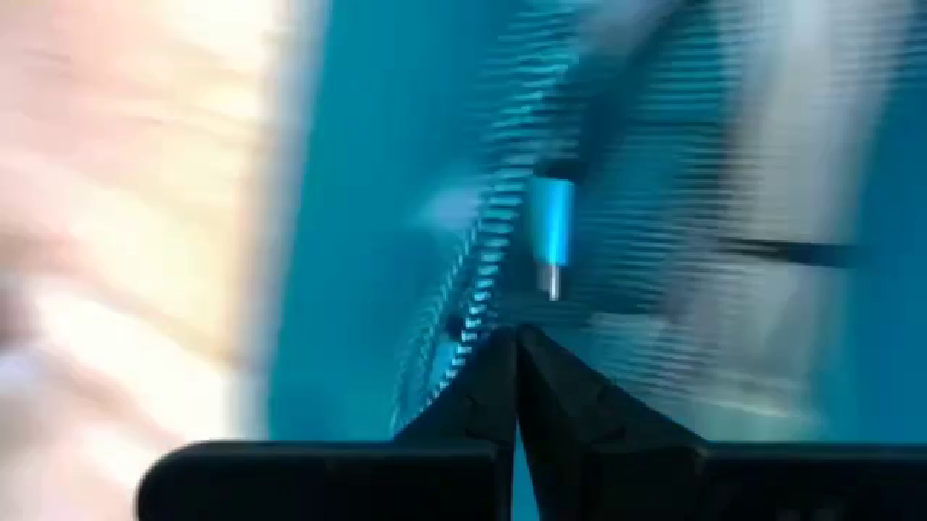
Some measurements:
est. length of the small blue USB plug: 1.3 inches
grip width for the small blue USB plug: 0.4 inches
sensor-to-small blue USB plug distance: 5.0 inches
